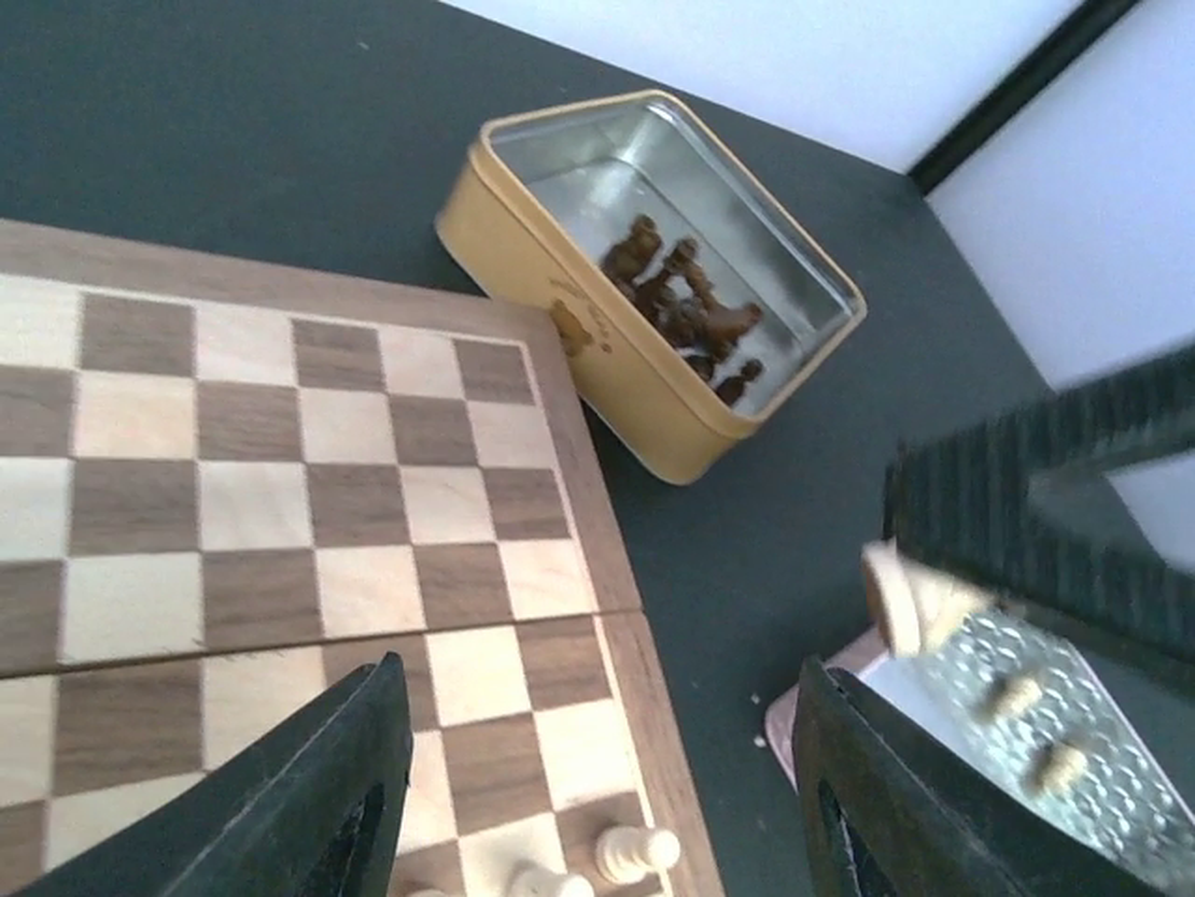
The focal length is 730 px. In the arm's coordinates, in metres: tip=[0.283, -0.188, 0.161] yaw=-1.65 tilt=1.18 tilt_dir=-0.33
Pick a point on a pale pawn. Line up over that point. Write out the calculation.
Pale pawn: pixel (628, 851)
Where the gripper would land: (347, 854)
Offset right in the picture ~ 0.075 m
Offset up in the picture ~ 0.006 m
Picture right, in the arm's axes = (cos(yaw), sin(yaw)) = (cos(-1.65), sin(-1.65)) = (-0.079, -0.997)
Picture up, in the arm's axes = (-sin(yaw), cos(yaw)) = (0.997, -0.079)
Move = offset right * picture right + offset up * picture up = 0.075 * (-0.079, -0.997) + 0.006 * (0.997, -0.079) = (0.000, -0.075) m
Target = tip + move = (0.283, -0.188) + (0.000, -0.075) = (0.283, -0.263) m
Length of the move = sqrt(0.000**2 + (-0.075)**2) = 0.075 m
Lined up to begin with (within 0.02 m)? 0.075 >= 0.02, so no
